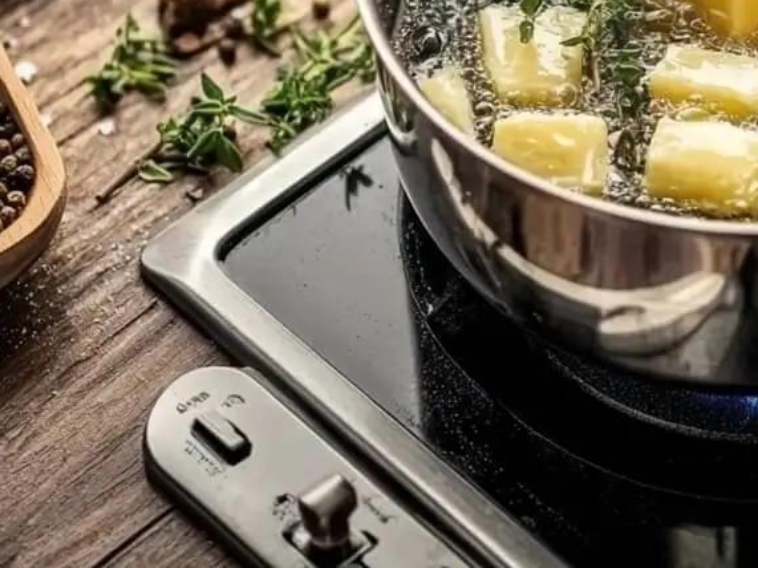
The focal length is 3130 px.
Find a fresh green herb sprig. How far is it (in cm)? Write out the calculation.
Location: (315, 80)
Edge pixels: (271, 149), (361, 24)
Size in pixels = sqrt((361 - 271)^2 + (149 - 24)^2) = 154 px
Physical size: about 3.8 cm
Depth = focal length * physical size / size in pixels = 3130 * 3.8 / 154 = 77.2 cm
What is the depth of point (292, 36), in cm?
79.2
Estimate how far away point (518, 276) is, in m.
0.651
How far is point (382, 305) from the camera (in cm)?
71.2
